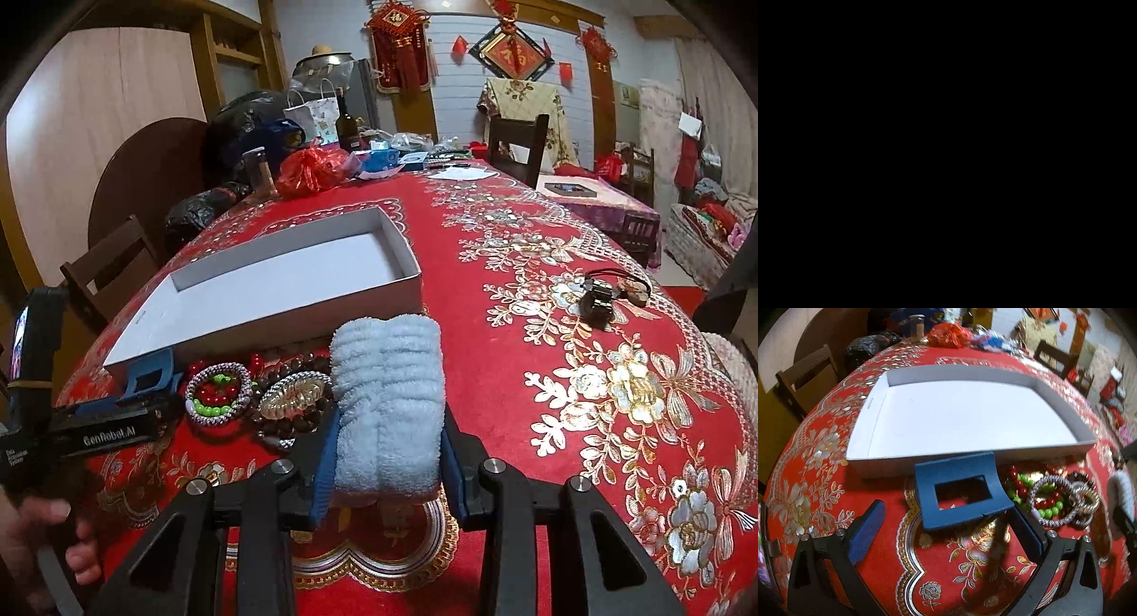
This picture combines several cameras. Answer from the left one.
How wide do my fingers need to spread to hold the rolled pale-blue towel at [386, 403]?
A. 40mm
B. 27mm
A
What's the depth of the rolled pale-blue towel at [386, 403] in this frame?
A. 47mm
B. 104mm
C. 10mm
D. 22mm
B
